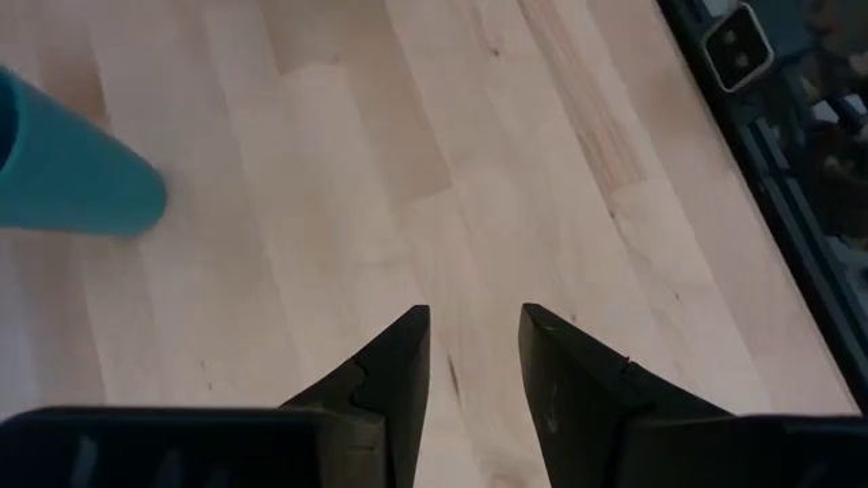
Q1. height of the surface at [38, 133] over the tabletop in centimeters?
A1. Approximately 11.4cm.

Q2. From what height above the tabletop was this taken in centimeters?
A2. Approximately 30.0cm.

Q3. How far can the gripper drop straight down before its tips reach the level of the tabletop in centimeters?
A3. Approximately 18.8cm.

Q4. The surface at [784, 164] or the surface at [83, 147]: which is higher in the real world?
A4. The surface at [83, 147].

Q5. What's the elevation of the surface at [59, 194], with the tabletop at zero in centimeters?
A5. Approximately 9.1cm.

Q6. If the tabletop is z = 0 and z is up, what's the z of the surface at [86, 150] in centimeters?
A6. Approximately 8.3cm.

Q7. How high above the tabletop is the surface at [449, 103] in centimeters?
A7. Approximately 0.0cm.

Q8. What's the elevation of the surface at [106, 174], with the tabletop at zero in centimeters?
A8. Approximately 6.6cm.

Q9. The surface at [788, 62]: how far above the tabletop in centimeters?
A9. Approximately 5.1cm.

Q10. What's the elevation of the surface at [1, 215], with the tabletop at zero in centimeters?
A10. Approximately 10.6cm.

